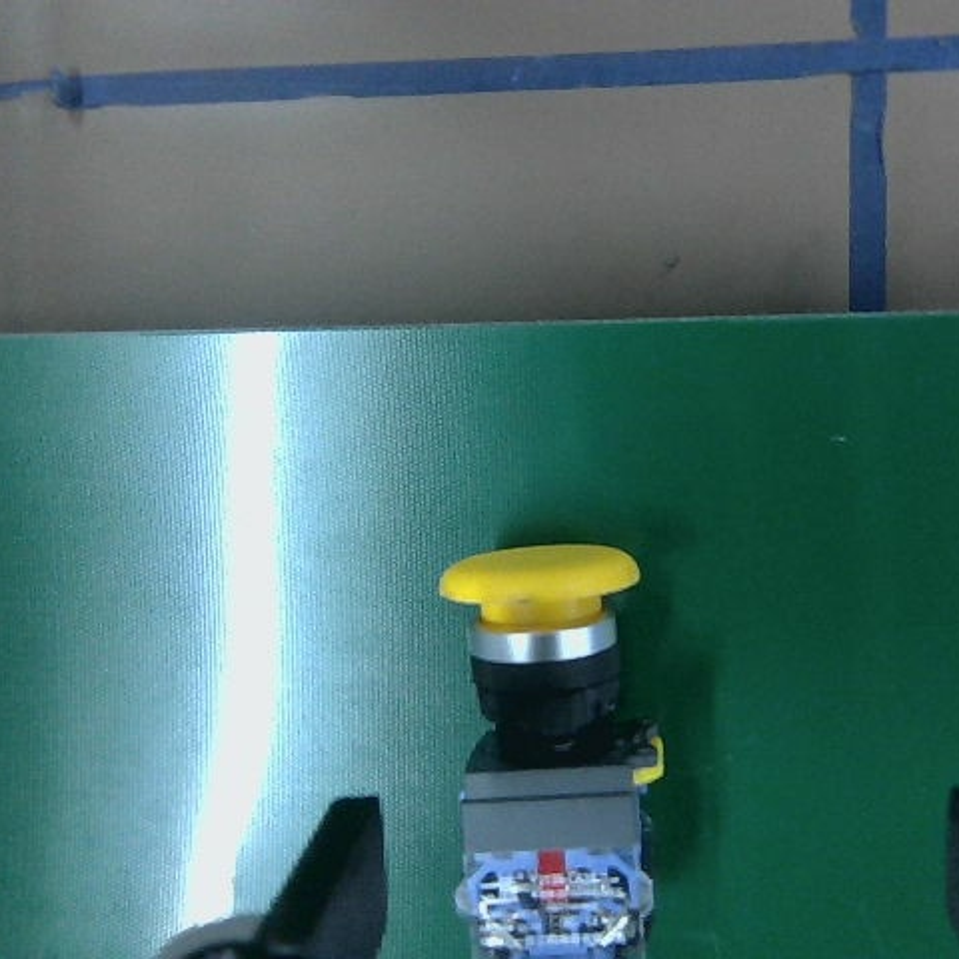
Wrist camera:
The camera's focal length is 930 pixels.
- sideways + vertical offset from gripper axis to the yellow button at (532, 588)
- Left: 2.4 cm; up: 3.3 cm.
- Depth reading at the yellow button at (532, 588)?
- 18.4 cm.
